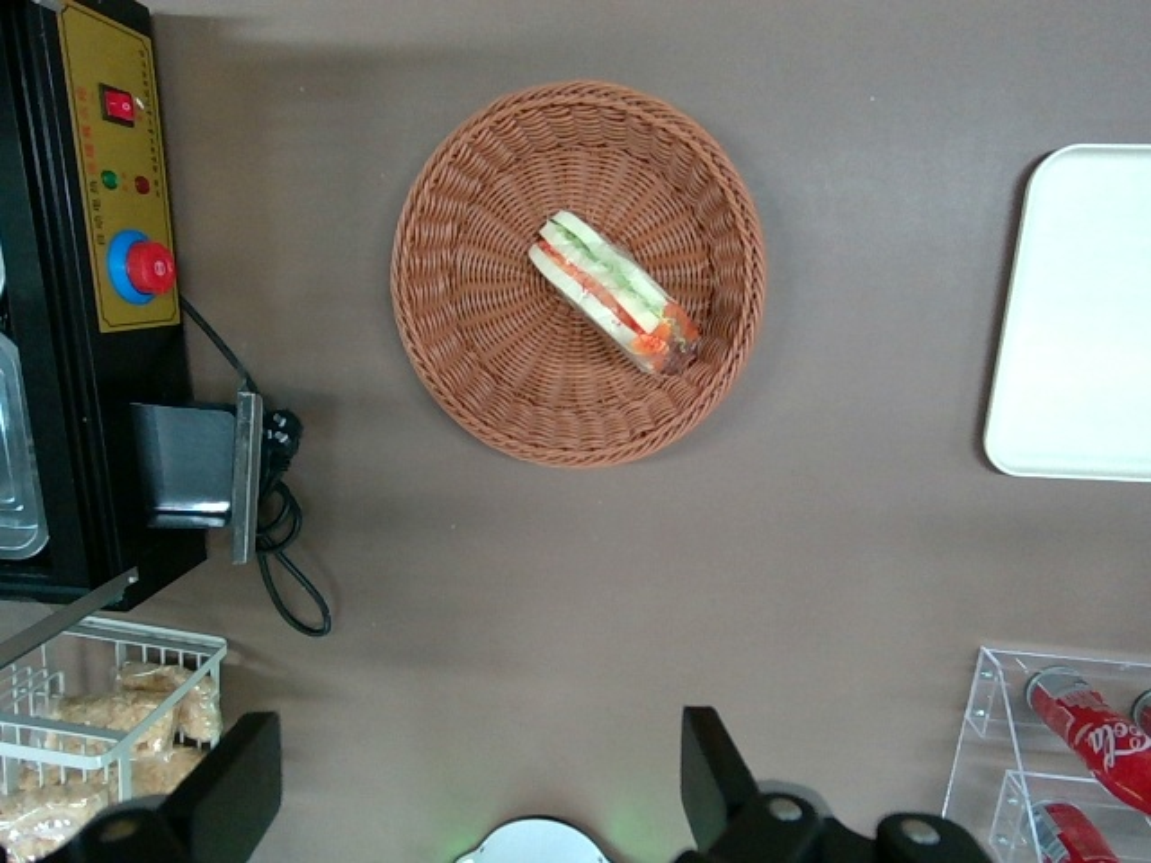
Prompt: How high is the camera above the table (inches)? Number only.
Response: 24.0

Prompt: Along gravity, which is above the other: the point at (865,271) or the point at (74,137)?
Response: point at (74,137)

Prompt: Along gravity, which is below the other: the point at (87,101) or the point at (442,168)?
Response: point at (442,168)

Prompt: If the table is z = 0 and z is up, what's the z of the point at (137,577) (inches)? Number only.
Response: 4.1

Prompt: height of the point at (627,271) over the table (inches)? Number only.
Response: 3.8

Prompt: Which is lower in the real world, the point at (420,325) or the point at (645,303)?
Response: point at (420,325)

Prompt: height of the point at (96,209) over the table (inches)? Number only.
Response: 4.1

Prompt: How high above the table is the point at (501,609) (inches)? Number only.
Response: 0.0

